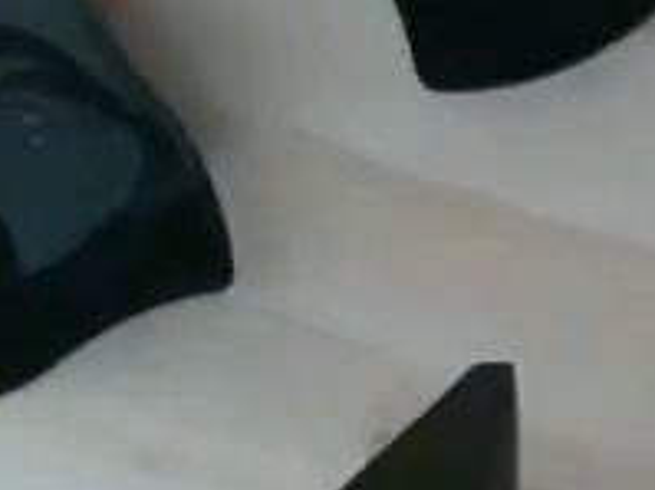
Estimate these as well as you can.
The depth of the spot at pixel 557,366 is 9.8in.
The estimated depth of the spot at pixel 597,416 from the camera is 9.8in.
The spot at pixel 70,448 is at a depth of 11.2in.
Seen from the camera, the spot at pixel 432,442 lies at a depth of 3.4in.
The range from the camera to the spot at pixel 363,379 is 10.3in.
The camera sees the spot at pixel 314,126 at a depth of 9.6in.
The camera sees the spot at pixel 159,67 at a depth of 9.7in.
